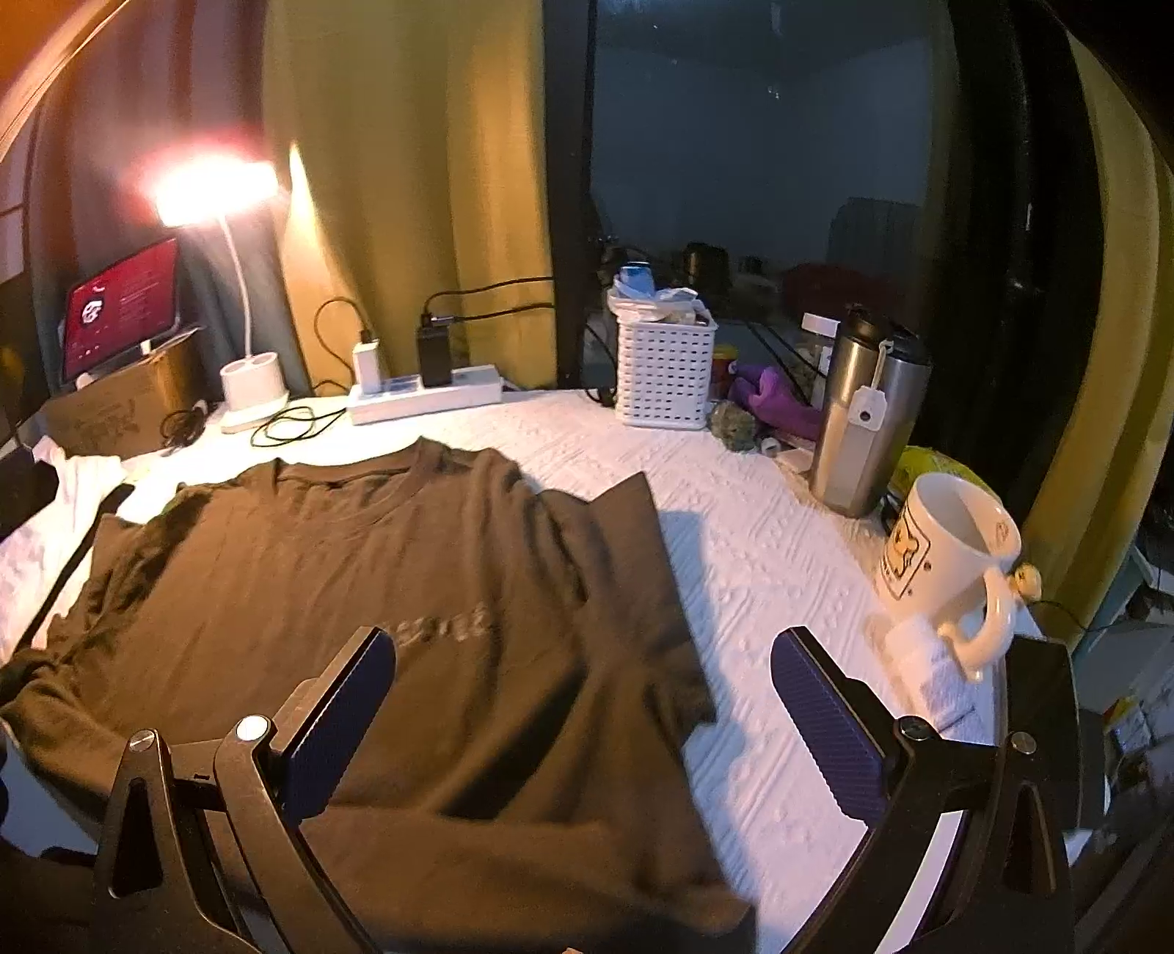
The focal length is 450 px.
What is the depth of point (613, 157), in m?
0.477
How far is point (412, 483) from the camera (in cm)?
37.2
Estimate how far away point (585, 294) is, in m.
0.478
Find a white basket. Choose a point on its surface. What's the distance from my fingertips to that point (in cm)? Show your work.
Where the fingertips would meet: pixel (588, 624), depth ≈ 12.9 cm
White basket: pixel (662, 382), depth ≈ 44.7 cm
Ahead = object depth - fingertip depth = 44.7 - 12.9 = 31.8 cm
Right of the fingertips ≈ 7.8 cm
Down from the fingertips ≈ -15.6 cm
Total distance = √(ahead² + right² + down²) = √(31.8² + 7.8² + (-15.6)²) = 36.3 cm
